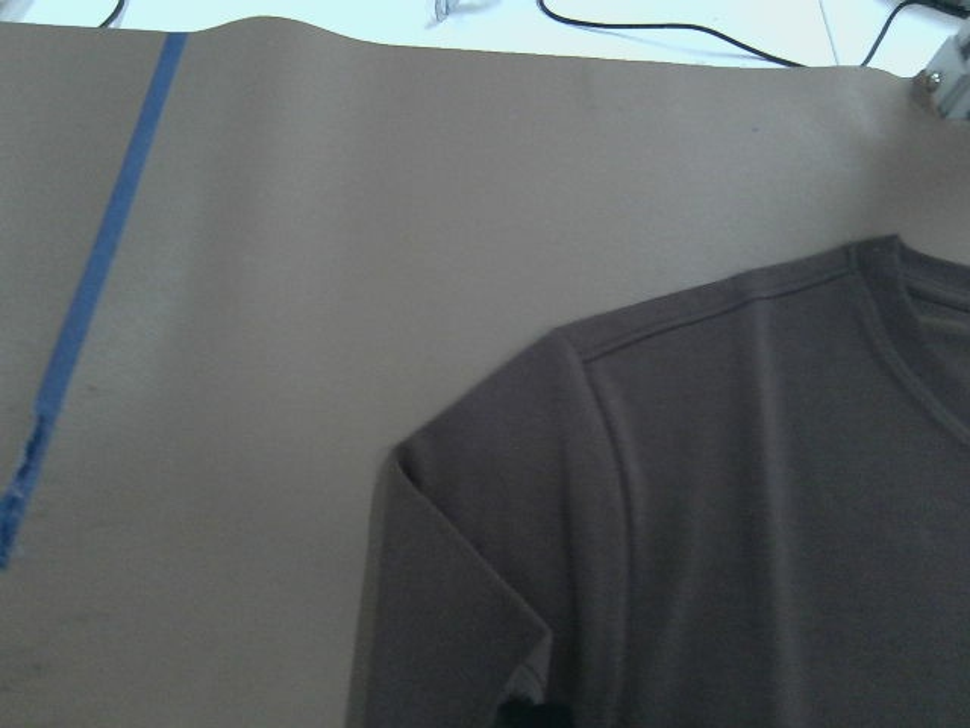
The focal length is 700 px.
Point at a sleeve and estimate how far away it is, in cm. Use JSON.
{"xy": [500, 592], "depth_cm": 22.6}
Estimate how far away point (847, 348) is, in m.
0.28
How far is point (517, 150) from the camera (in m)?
0.32
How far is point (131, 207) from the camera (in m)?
0.30
